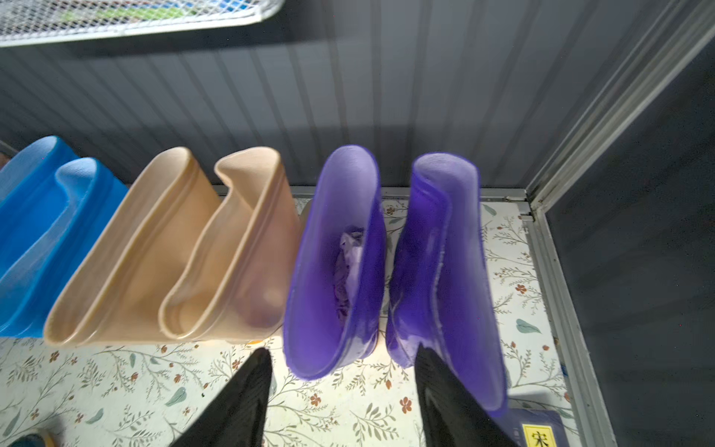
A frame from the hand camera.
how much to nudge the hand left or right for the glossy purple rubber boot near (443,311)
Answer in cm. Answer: right by 5.7
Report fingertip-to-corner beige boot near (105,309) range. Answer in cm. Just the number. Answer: 19.6
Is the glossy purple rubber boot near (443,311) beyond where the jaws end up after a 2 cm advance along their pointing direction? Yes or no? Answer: yes
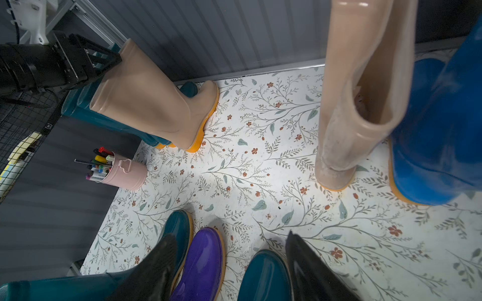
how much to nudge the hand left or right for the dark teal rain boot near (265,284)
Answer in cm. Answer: right by 4.9
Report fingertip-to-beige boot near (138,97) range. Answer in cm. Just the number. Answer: 37.6
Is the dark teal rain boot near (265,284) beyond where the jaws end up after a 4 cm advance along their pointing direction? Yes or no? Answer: yes
